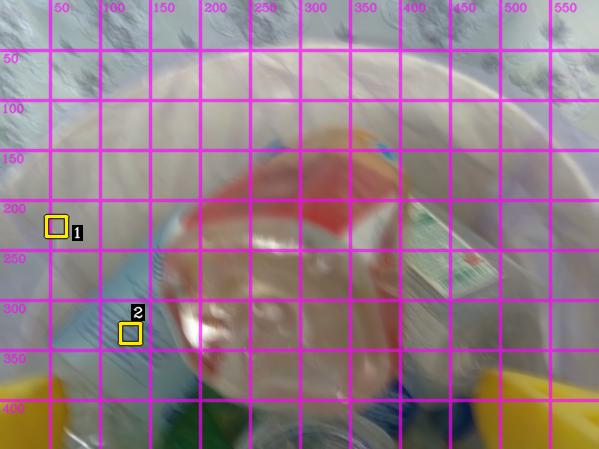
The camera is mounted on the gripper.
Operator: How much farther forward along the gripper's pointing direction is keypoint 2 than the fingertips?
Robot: Keypoint 2 is 0.058 m ahead.
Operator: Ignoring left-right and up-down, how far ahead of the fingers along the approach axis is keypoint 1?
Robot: Keypoint 1 is 0.136 m ahead.
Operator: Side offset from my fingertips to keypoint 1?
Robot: 0.116 m to the left, roughly.
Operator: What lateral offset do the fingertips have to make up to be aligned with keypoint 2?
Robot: 0.054 m to the left or so.
